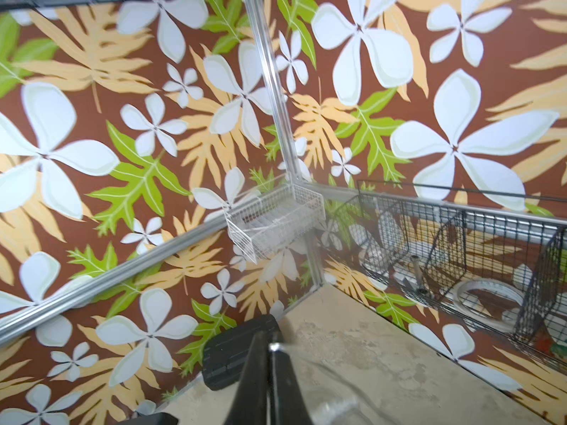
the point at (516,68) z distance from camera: 0.339 m.
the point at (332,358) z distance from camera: 0.693 m.
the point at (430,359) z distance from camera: 0.636 m.
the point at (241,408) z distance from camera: 0.060 m.
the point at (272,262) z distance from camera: 0.879 m.
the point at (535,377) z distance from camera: 0.496 m.
